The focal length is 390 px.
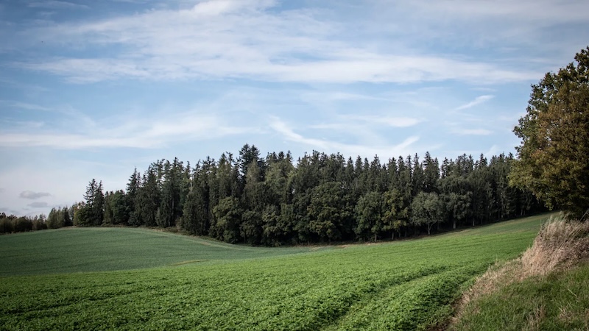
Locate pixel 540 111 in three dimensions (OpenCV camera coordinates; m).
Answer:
(23.58, -5.18, 37.12)

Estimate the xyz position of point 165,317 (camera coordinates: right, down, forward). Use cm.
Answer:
(-541, 636, 1623)

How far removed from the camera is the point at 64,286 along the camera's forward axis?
78.6 ft

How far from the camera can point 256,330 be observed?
13898mm

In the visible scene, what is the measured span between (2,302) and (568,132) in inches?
1589

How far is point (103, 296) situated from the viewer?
20.8 metres

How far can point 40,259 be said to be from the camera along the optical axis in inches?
2167

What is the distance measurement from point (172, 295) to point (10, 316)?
699cm

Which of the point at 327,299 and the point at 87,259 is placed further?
the point at 87,259

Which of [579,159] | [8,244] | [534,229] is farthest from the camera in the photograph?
[8,244]

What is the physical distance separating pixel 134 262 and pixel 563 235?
49.6 m

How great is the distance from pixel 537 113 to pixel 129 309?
42697 mm

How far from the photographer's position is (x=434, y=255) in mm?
34812

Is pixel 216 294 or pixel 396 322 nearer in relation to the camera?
pixel 396 322

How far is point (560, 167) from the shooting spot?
30.9m

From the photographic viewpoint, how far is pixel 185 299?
63.7 ft

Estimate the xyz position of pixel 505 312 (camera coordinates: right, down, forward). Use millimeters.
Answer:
(7127, 4987, 13102)

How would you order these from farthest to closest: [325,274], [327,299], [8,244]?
[8,244] > [325,274] > [327,299]

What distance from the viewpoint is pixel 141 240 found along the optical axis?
257 ft

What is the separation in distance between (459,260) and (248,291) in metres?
16.0

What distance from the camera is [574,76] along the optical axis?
124 feet

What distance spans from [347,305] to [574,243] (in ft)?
36.2

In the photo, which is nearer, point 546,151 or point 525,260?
point 525,260
